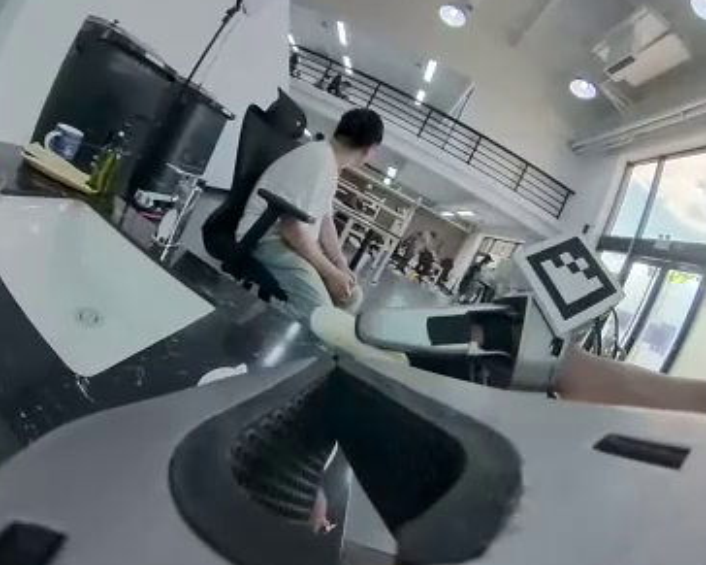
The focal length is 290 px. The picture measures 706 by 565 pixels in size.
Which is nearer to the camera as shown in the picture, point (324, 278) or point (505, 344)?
point (505, 344)

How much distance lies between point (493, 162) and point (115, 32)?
6.62 m

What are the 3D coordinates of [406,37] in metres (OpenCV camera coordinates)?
(1.265, -5.077, 4.796)

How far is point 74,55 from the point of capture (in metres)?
0.69

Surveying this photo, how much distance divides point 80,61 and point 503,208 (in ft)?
22.15

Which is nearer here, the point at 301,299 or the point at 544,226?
the point at 301,299

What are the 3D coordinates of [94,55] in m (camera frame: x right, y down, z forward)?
(-1.170, -0.962, 0.755)

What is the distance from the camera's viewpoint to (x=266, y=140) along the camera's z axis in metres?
1.18

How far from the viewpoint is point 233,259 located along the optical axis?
3.495 feet

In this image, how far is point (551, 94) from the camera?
4804mm

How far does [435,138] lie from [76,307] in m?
6.55

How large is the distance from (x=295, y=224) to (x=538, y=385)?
0.96 meters

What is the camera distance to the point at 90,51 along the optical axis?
2.401ft

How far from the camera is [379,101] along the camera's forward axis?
551.1 cm

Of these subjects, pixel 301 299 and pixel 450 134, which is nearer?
pixel 301 299

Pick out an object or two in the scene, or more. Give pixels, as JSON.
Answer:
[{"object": "soap", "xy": [346, 331]}]

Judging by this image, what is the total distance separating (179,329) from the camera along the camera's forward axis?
1.315ft

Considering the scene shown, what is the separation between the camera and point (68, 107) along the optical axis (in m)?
0.81
